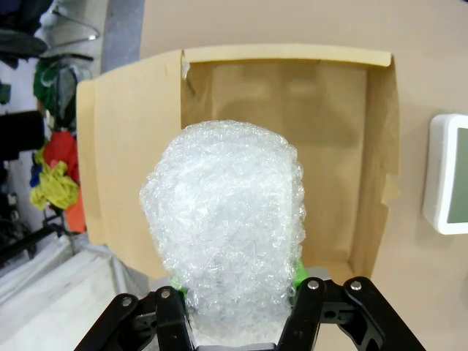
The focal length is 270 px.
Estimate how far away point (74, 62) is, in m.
1.190
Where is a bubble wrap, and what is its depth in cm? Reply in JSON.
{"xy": [221, 197], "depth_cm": 9.7}
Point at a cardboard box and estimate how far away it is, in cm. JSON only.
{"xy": [329, 98], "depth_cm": 27.7}
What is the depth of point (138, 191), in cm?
26.7
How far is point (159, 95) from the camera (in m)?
0.230
